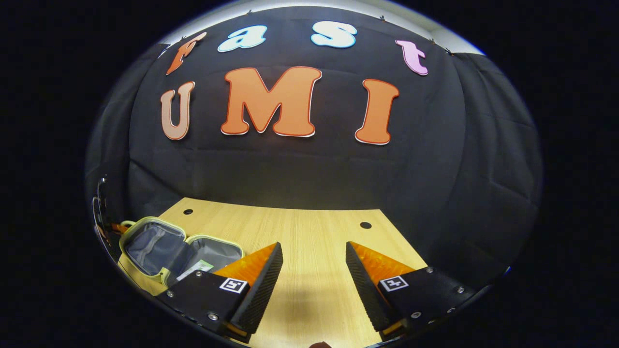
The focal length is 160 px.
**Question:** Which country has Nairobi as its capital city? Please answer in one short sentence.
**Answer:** Nairobi is the capital city of Kenya.

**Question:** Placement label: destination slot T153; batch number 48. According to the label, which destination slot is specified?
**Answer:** The specified destination slot is T153.

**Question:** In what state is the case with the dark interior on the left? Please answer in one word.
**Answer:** Open

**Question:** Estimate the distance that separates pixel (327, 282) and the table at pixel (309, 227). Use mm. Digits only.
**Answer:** 266

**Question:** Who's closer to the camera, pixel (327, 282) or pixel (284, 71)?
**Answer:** pixel (327, 282)

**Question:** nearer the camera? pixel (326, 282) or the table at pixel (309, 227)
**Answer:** pixel (326, 282)

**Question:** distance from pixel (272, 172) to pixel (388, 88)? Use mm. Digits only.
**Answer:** 578

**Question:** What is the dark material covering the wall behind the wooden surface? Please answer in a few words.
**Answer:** A black cloth or curtain

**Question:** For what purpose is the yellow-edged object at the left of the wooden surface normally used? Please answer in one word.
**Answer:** Storage

